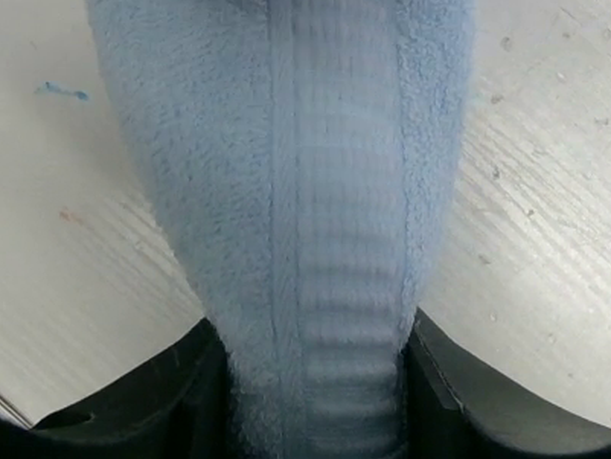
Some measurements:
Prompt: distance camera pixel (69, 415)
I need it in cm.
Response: Approximately 7.6 cm

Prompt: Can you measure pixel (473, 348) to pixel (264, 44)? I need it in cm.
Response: Approximately 10.3 cm

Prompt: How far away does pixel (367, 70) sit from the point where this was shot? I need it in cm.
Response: Approximately 10.6 cm

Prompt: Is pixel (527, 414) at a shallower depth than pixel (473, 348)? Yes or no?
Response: Yes

